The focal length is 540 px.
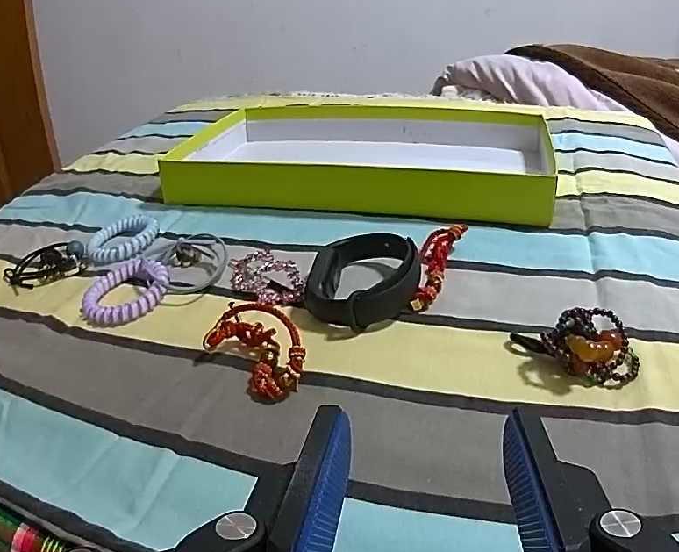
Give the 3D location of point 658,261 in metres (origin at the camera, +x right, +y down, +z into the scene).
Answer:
(0.183, -0.009, 0.273)

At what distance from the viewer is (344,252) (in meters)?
0.29

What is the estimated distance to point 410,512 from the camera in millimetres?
163

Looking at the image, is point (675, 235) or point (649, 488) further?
point (675, 235)

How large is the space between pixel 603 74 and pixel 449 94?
0.26 meters

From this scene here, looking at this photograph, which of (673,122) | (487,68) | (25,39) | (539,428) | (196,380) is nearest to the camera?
(539,428)

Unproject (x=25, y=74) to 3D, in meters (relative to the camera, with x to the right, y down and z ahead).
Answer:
(-0.701, -0.433, 0.978)

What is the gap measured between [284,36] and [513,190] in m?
1.26

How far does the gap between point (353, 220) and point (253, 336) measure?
0.445 feet

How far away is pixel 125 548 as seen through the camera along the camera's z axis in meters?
0.15

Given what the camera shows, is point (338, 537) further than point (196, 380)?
No

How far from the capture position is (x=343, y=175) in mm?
341

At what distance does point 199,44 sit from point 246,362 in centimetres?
135.0

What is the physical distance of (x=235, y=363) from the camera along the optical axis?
9.31 inches

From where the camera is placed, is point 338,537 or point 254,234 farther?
point 254,234

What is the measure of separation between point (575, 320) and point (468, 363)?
4.9 centimetres

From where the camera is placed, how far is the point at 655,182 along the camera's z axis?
1.196 ft

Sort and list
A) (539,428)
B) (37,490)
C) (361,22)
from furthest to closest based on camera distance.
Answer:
(361,22) > (37,490) > (539,428)

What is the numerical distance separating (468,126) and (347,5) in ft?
3.66

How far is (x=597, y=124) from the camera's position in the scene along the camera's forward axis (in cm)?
49.3

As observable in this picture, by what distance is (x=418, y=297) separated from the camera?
262 millimetres

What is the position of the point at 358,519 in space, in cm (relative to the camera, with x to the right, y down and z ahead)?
(0.4, 7.8, 16.3)

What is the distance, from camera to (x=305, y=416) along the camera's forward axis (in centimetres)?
20.5
